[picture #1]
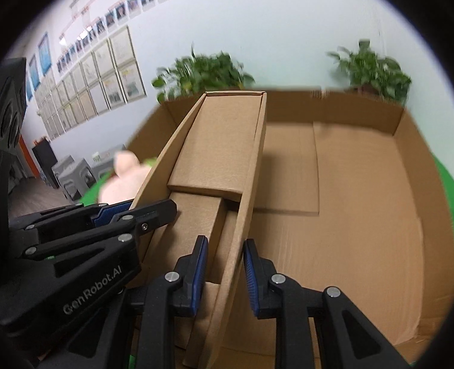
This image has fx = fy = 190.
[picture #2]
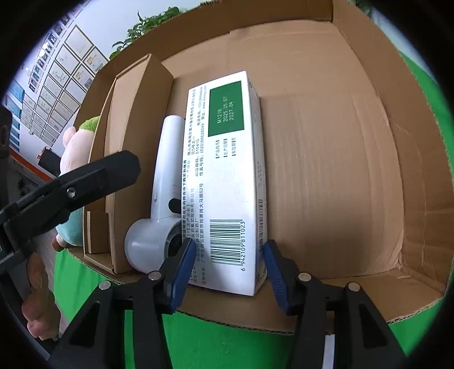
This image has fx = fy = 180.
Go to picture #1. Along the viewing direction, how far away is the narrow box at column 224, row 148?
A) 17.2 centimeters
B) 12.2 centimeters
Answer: A) 17.2 centimeters
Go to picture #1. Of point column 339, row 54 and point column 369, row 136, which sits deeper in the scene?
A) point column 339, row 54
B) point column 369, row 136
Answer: A) point column 339, row 54
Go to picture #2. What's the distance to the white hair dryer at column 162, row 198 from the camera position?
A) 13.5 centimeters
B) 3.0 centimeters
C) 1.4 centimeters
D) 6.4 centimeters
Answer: A) 13.5 centimeters
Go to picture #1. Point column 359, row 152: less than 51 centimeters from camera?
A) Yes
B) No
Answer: A) Yes
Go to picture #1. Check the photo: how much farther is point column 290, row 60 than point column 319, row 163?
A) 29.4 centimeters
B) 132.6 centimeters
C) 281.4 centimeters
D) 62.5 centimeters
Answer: D) 62.5 centimeters
